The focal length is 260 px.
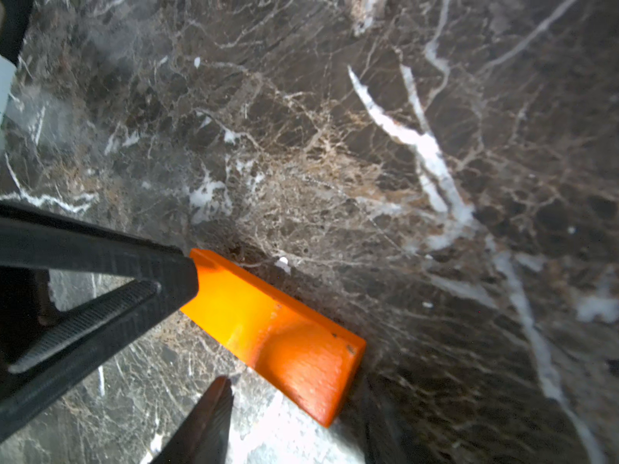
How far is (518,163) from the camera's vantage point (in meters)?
0.09

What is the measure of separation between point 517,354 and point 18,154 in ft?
1.49

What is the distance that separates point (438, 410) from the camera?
0.09 metres

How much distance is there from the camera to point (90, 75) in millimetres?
222

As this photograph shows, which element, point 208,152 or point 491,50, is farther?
point 208,152

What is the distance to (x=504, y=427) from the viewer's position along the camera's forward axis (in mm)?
82

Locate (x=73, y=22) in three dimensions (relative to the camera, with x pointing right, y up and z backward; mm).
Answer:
(-239, 198, -251)

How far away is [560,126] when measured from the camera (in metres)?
0.09

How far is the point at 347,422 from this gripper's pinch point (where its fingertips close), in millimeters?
26

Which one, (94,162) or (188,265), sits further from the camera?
(94,162)

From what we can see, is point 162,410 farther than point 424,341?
Yes

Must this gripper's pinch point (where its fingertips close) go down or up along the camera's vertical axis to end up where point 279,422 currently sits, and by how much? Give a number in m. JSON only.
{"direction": "down", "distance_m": 0.024}

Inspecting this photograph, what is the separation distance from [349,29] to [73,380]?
164 mm

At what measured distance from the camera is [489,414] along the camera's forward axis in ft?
0.27

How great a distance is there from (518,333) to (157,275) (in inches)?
4.77

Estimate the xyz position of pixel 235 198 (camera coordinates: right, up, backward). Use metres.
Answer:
(-0.039, 0.016, -0.136)

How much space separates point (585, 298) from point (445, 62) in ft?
0.28

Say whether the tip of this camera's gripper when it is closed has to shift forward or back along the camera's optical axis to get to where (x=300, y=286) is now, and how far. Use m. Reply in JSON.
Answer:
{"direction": "forward", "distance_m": 0.021}

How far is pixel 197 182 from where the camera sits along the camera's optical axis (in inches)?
5.88

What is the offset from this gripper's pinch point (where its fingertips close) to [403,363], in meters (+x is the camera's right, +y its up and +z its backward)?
(0.039, 0.009, -0.001)

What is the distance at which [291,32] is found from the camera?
0.440 feet

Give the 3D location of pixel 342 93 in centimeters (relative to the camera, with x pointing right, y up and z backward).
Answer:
(1.4, 5.7, -11.8)

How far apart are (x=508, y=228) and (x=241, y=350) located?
0.340 feet

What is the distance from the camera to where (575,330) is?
7.9cm

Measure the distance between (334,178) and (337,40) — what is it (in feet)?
0.20

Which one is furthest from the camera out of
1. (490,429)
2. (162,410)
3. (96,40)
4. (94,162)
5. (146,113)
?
(96,40)

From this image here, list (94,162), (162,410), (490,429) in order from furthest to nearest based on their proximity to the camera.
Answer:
(94,162), (162,410), (490,429)
